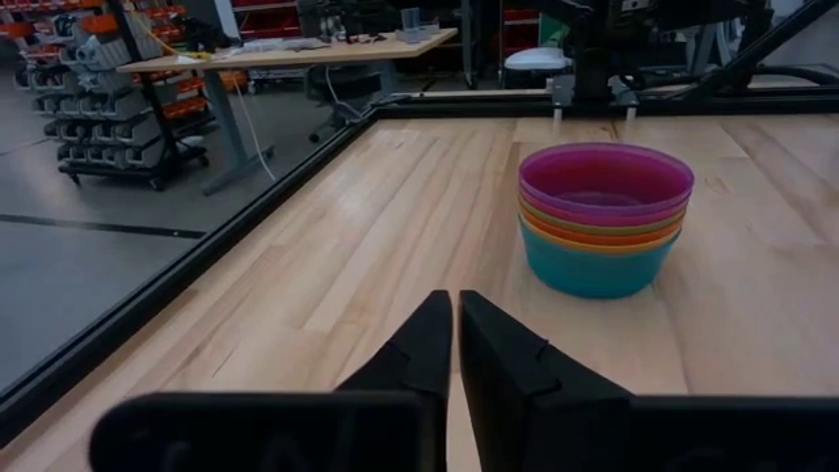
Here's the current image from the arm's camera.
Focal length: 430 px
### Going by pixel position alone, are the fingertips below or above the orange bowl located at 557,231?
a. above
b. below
b. below

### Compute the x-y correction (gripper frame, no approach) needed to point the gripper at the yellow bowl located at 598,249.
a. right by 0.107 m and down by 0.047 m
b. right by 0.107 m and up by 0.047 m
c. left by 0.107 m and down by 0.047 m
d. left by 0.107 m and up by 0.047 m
a. right by 0.107 m and down by 0.047 m

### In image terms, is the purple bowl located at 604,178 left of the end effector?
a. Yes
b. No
b. No

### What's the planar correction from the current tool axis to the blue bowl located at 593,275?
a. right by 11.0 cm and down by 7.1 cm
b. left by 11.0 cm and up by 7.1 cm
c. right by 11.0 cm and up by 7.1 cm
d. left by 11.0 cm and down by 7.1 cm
a. right by 11.0 cm and down by 7.1 cm

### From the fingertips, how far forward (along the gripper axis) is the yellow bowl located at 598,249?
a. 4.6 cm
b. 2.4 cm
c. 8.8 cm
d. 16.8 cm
d. 16.8 cm

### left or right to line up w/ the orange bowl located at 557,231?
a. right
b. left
a. right

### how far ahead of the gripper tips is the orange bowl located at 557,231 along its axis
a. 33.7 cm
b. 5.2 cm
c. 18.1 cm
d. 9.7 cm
c. 18.1 cm

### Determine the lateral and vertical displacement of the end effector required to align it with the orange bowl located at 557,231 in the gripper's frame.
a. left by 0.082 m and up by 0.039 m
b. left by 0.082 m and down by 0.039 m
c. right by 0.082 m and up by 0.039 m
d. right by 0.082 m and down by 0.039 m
d. right by 0.082 m and down by 0.039 m

